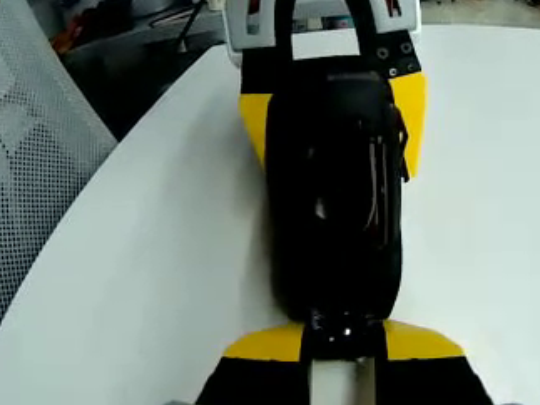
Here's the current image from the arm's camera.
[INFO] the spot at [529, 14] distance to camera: 113.5 inches
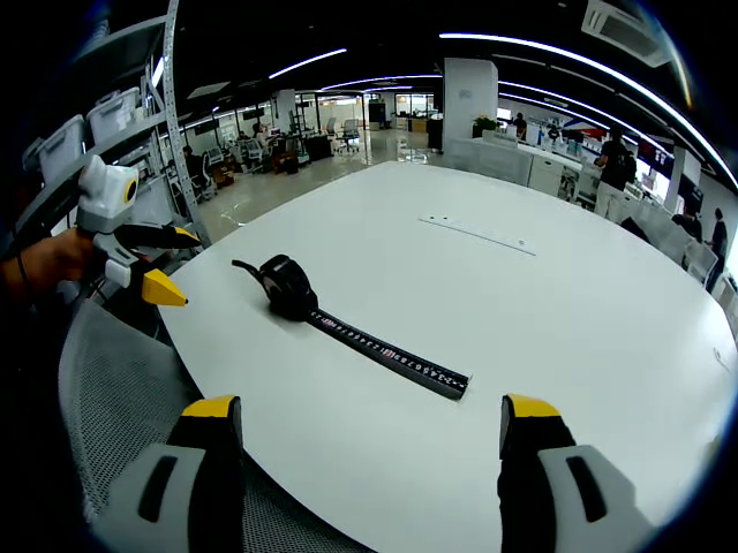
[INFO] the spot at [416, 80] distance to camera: 176.6 inches
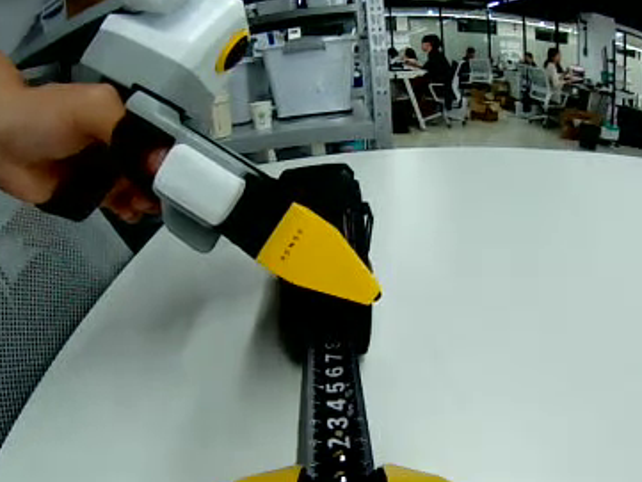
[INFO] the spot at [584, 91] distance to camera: 144.9 inches
